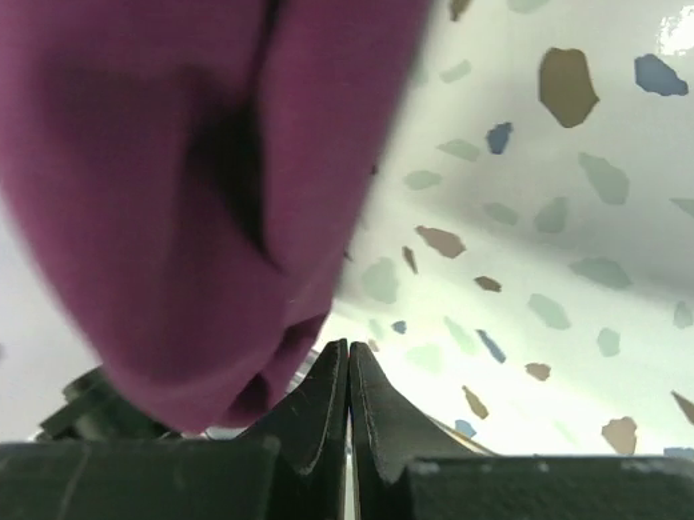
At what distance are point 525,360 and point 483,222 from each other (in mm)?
58

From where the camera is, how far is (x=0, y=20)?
0.288 ft

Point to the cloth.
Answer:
(183, 163)

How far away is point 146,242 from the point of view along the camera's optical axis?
0.124 meters

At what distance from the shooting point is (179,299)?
147 mm

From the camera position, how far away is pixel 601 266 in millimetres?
146

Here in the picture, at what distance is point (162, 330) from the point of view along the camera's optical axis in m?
0.145

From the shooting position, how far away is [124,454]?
0.109 ft

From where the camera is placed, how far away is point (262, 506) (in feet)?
0.108

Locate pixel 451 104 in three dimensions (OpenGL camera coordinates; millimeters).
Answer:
(30, 45, -154)

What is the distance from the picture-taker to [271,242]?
0.166 m

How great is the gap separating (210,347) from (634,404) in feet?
0.445

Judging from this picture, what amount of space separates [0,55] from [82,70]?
0.012m

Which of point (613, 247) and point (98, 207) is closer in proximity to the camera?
point (98, 207)

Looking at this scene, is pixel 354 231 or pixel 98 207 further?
pixel 354 231

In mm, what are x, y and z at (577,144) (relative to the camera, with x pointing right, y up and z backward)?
(58, 29, -132)

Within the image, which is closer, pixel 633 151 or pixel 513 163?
pixel 633 151

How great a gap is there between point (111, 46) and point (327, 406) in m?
0.077
